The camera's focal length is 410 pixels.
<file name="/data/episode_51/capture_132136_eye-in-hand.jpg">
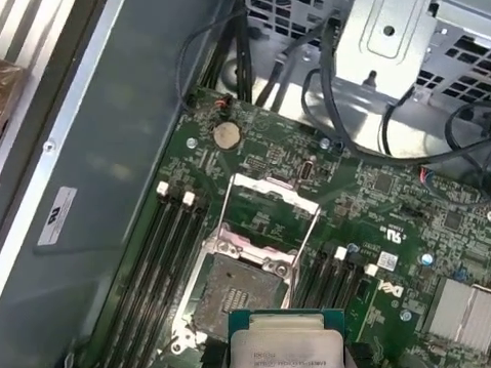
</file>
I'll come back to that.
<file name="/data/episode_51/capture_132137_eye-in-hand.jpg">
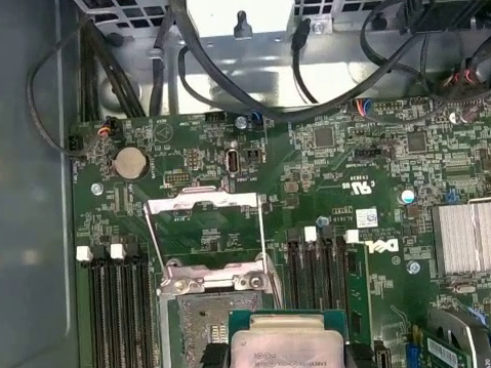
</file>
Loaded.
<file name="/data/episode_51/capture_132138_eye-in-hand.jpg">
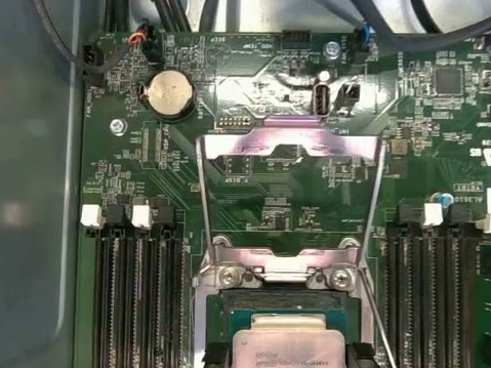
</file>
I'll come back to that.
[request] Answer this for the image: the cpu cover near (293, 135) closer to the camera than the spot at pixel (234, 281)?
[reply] Yes.
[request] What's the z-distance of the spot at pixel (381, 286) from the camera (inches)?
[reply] 6.6
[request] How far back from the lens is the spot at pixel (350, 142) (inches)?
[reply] 5.2
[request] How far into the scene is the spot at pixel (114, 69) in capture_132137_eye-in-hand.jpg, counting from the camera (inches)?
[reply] 11.0
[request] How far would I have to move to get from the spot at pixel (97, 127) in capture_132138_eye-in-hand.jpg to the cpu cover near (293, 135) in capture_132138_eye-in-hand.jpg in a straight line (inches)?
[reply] 3.8
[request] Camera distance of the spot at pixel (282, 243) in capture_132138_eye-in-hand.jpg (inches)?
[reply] 6.8
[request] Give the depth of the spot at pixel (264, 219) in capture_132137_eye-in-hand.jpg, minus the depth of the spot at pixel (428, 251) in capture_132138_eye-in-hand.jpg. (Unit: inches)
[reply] 3.4
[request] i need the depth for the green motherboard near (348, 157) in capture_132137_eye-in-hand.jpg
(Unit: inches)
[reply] 10.1
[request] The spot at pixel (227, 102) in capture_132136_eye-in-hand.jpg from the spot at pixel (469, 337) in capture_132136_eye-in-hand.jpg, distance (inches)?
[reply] 9.5
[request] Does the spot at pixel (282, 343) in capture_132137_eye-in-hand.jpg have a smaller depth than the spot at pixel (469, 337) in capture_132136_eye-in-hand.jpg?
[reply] Yes.
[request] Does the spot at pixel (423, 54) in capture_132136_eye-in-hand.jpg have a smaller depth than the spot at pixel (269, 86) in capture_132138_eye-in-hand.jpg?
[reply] No.
